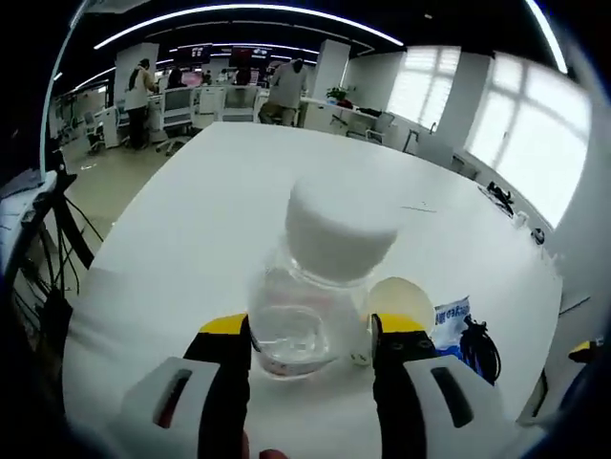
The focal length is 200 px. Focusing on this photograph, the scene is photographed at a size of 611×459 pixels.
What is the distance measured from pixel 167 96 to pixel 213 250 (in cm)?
259.0

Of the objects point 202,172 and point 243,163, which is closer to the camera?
point 202,172

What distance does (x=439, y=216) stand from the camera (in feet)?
1.57

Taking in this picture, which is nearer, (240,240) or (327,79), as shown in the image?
(240,240)

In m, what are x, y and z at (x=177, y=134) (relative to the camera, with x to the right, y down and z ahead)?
(-1.918, -1.324, 2.169)

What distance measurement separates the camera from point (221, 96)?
1.86 m

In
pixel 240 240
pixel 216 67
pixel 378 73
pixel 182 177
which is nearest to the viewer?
pixel 240 240

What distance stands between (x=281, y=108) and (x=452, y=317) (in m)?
2.85

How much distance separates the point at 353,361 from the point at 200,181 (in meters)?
0.41

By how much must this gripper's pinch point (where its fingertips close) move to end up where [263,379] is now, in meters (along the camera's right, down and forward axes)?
(-0.042, 0.089, 0.020)

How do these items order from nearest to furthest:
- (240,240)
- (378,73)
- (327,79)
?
(240,240)
(378,73)
(327,79)

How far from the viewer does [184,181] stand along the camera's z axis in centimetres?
35.5

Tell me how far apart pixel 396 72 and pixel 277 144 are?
4.89 metres

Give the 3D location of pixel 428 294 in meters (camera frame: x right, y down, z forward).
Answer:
(0.180, 0.103, 0.263)

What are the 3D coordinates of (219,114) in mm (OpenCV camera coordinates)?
(-1128, -1375, 1982)

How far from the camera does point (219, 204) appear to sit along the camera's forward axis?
0.32 meters

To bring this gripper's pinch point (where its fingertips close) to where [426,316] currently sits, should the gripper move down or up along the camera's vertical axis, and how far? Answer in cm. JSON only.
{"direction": "down", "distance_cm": 2.6}

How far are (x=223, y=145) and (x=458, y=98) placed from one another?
350.4 centimetres

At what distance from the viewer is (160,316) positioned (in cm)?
15.6

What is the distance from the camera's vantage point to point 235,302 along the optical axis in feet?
0.66

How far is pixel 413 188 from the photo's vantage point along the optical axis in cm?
58.7

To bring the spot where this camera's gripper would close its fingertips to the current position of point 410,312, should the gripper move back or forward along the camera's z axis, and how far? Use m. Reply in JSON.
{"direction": "forward", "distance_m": 0.025}

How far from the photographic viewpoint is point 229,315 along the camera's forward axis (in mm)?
187

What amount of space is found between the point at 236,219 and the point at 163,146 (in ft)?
9.91

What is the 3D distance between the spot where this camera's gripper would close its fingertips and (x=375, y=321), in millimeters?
49

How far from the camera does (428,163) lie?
1.01m
